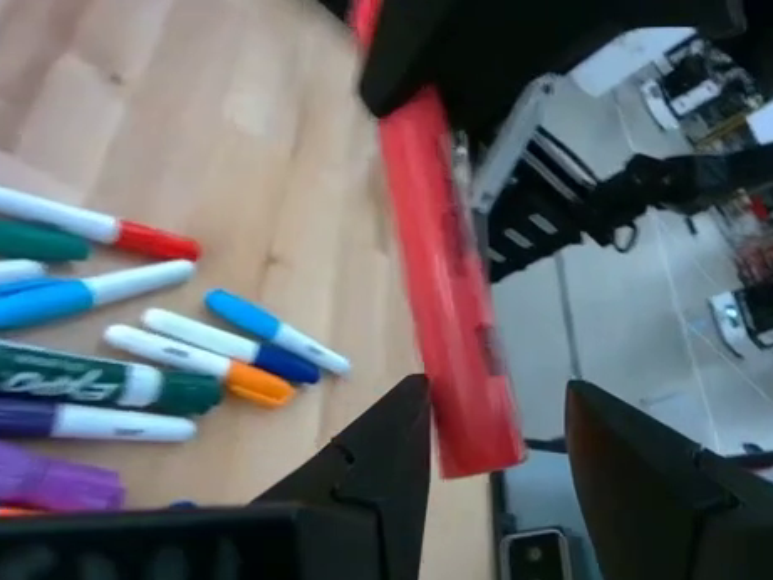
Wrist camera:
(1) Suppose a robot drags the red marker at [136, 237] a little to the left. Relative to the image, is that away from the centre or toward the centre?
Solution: Away from the centre
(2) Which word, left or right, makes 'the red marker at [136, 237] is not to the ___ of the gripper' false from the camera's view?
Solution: Left
